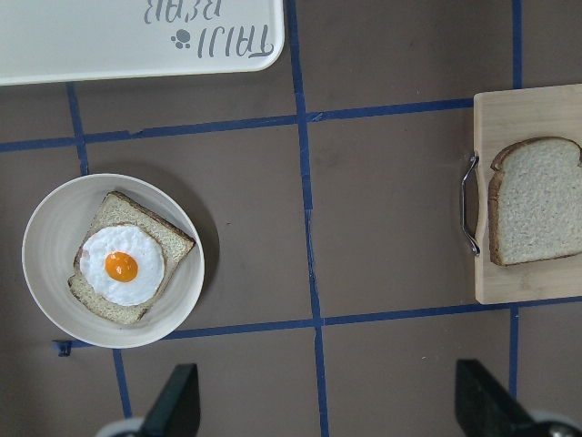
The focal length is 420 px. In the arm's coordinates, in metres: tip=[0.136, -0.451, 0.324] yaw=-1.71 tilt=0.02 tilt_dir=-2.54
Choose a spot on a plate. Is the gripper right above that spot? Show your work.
Plate: at (57, 227)
Going straight down, the gripper lands at: (300, 234)
Error right in the image: about -0.272 m
Error up in the image: about 0.015 m
Image right, in the arm's axes = (cos(yaw), sin(yaw)) = (cos(-1.71), sin(-1.71)) = (-0.139, -0.990)
Image up, in the arm's axes = (-sin(yaw), cos(yaw)) = (0.990, -0.139)
Move = error right * image right + error up * image up = -0.272 * (-0.139, -0.990) + 0.015 * (0.990, -0.139) = (0.053, 0.267) m
Goal = tip + move = (0.136, -0.451) + (0.053, 0.267) = (0.189, -0.184) m
Distance to move = sqrt(0.053^2 + 0.267^2) = 0.272 m
Lined up (within 0.02 m)? 0.272 >= 0.02, so no
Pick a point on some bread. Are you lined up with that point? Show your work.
Bread: at (118, 209)
Going straight down, the gripper lands at: (300, 234)
Error right in the image: about -0.198 m
Error up in the image: about 0.035 m
Image right, in the arm's axes = (cos(yaw), sin(yaw)) = (cos(-1.71), sin(-1.71)) = (-0.139, -0.990)
Image up, in the arm's axes = (-sin(yaw), cos(yaw)) = (0.990, -0.139)
Move = error right * image right + error up * image up = -0.198 * (-0.139, -0.990) + 0.035 * (0.990, -0.139) = (0.062, 0.191) m
Goal = tip + move = (0.136, -0.451) + (0.062, 0.191) = (0.198, -0.260) m
Distance to move = sqrt(0.062^2 + 0.191^2) = 0.201 m
Lined up (within 0.02 m)? 0.201 >= 0.02, so no
